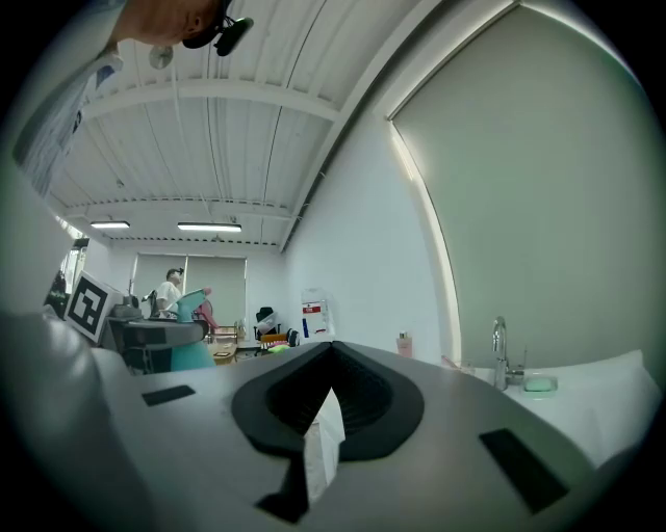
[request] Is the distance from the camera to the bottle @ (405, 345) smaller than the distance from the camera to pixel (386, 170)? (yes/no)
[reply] yes
